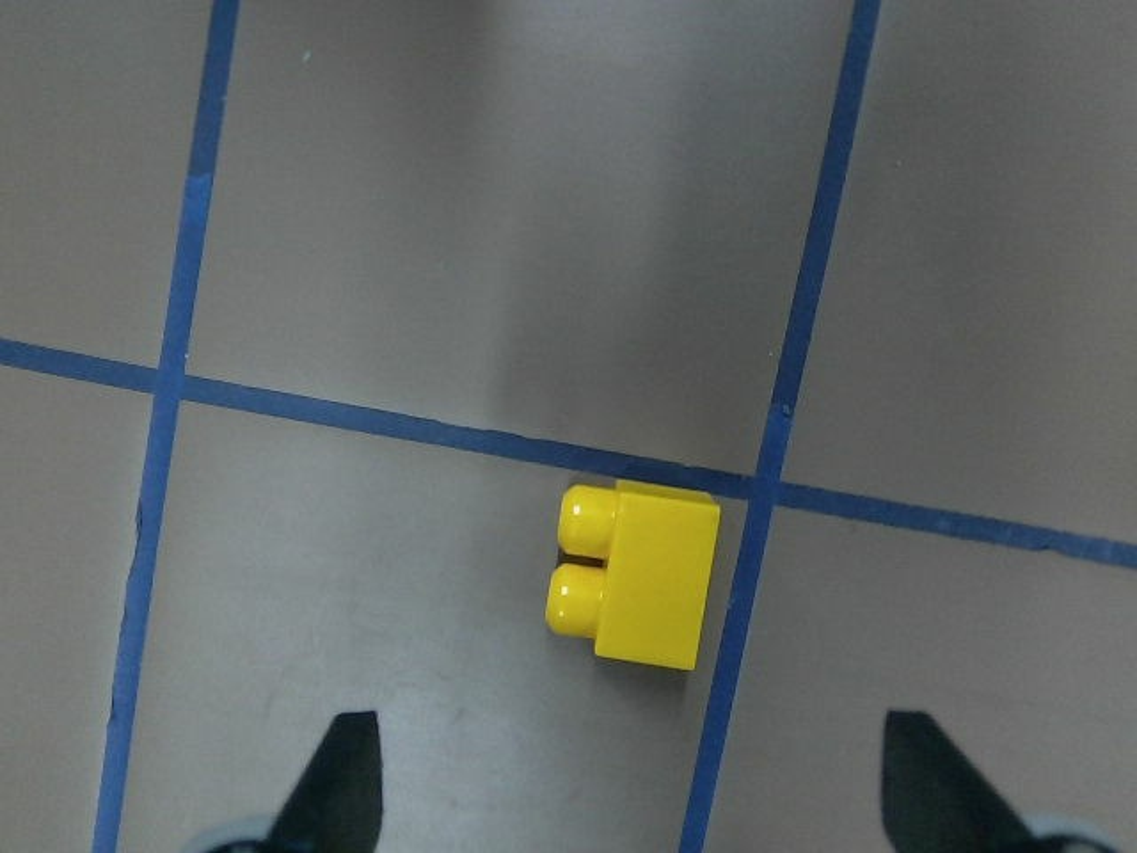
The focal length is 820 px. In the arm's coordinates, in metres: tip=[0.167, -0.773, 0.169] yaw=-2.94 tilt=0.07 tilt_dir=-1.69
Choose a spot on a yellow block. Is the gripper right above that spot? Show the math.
Yellow block: at (644, 578)
Where the gripper would land: (602, 568)
Error right in the image ≈ 0.015 m
Error up in the image ≈ -0.003 m
Image right, in the arm's axes = (cos(yaw), sin(yaw)) = (cos(-2.94), sin(-2.94)) = (-0.980, -0.200)
Image up, in the arm's axes = (-sin(yaw), cos(yaw)) = (0.200, -0.980)
Move = error right × image right + error up × image up = 0.015 × (-0.980, -0.200) + (-0.003) × (0.200, -0.980) = (-0.015, 0.000) m
New position = tip + move = (0.167, -0.773) + (-0.015, 0.000) = (0.152, -0.773) m
Distance to move = √((-0.015)² + 0.000²) = 0.015 m
Lined up (within 0.02 m)? 0.015 < 0.02, so yes
